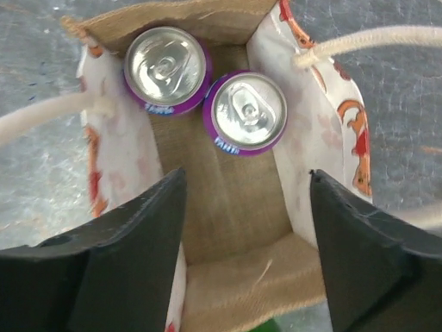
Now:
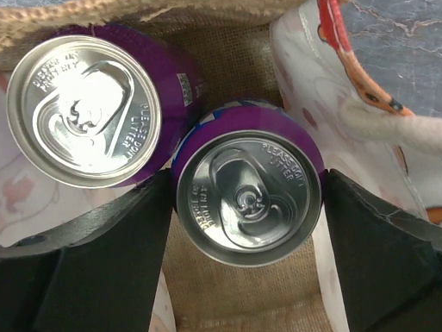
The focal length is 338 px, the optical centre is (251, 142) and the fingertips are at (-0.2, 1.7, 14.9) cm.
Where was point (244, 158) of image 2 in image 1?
[246, 88]
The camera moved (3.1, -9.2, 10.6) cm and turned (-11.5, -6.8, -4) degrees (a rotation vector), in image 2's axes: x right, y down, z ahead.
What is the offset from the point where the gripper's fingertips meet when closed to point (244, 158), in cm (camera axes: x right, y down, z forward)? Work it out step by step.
Match in image 1: (246, 88)
Lens distortion: small
Corrected for the turn = (246, 88) rotated by (11.5, 6.8, 4) degrees = (294, 16)
Shift in y = 16 − 158 = -142 px
Pixels from centre = 16 − 142 = -126 px
Depth = (focal length × move down − pixels from centre × move ahead) ÷ shift = (338 × (-9.2) − (-126) × 10.6) ÷ (-142) = (-3109.6 − (-1335.6)) ÷ (-142) = -1774 ÷ (-142) = 12.5 cm
Right of the camera = (x − centre x) × depth ÷ focal length = (244 − 251) × 12.5 ÷ 338 = -0.3 cm
Down from the camera = (y − centre y) × depth ÷ focal length = (158 − 142) × 12.5 ÷ 338 = 0.6 cm
Offset = (right, down, depth) − fingertips = (-0.3, 0.6, 12.5) − (-0.2, 1.7, 14.9) = (-0.1, -1.1, -2.4) cm
Between the fingers? no
